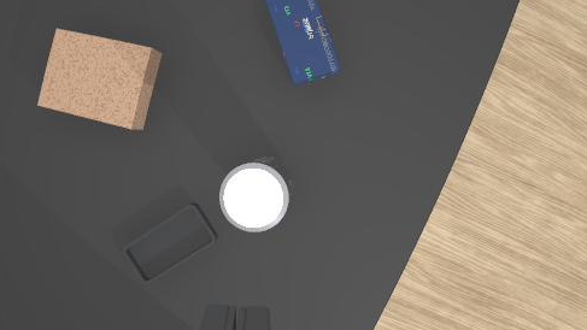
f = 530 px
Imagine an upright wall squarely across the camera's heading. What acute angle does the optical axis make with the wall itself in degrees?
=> 3 deg
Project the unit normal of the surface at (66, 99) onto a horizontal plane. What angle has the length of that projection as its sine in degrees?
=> 0 deg
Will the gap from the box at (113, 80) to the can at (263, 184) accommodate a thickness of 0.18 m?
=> No
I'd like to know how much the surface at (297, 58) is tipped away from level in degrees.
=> 0 deg
